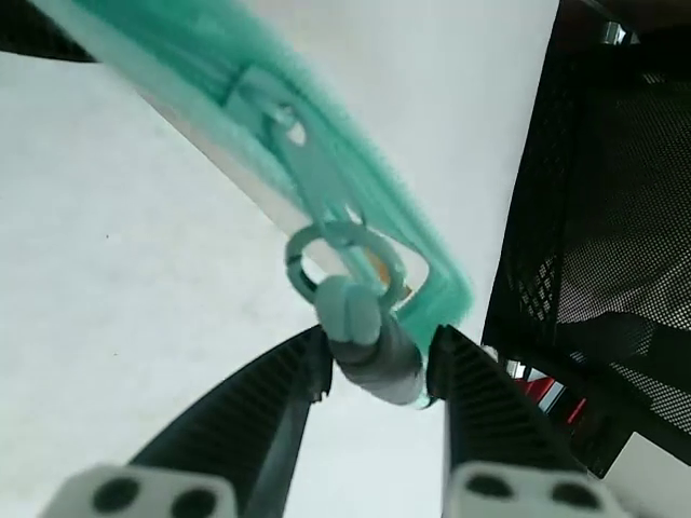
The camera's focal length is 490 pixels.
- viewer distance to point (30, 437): 28.8 cm.
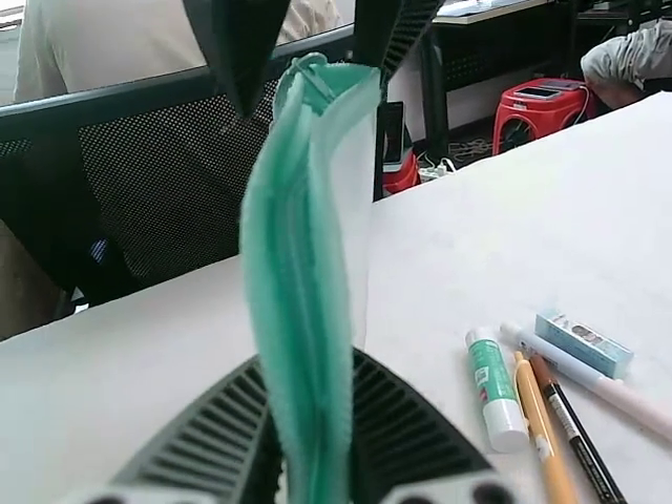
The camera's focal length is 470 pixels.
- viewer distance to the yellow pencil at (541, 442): 24.6 cm.
